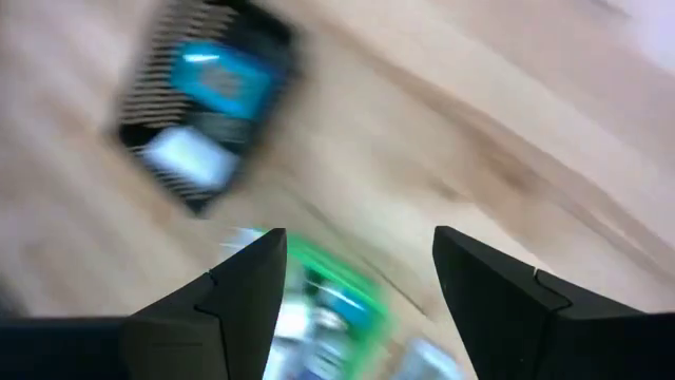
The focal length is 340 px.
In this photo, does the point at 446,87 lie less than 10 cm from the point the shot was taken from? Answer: No
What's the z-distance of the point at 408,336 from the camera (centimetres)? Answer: Looks like 27.0 cm.
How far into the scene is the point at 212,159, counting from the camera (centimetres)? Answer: 27.7 cm, roughly.
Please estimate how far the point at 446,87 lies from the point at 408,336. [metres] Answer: Roughly 0.191 m.
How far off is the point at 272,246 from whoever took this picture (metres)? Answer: The camera is 0.091 m from the point at 272,246.
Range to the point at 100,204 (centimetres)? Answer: 38.2 cm or so.
